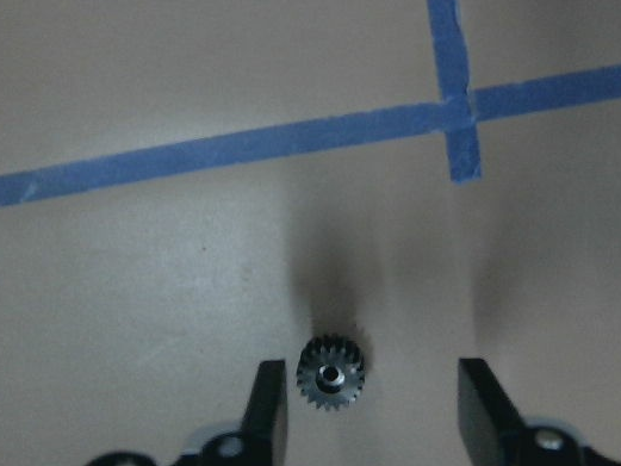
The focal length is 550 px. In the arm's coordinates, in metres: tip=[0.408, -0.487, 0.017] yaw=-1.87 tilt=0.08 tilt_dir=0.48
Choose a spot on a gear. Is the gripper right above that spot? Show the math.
Gear: pixel (331, 364)
Going straight down, the gripper lands at: (370, 365)
Gap right in the picture ≈ -0.012 m
Gap up in the picture ≈ 0.002 m
Picture right, in the arm's axes = (cos(yaw), sin(yaw)) = (cos(-1.87), sin(-1.87)) = (-0.295, -0.956)
Picture up, in the arm's axes = (-sin(yaw), cos(yaw)) = (0.956, -0.295)
Move = gap right · picture right + gap up · picture up = -0.012 · (-0.295, -0.956) + 0.002 · (0.956, -0.295) = (0.005, 0.011) m
Goal = tip + move = (0.408, -0.487) + (0.005, 0.011) = (0.413, -0.476) m
Distance to move = √(0.005² + 0.011²) = 0.012 m
Lined up (within 0.02 m)? 0.012 < 0.02, so yes
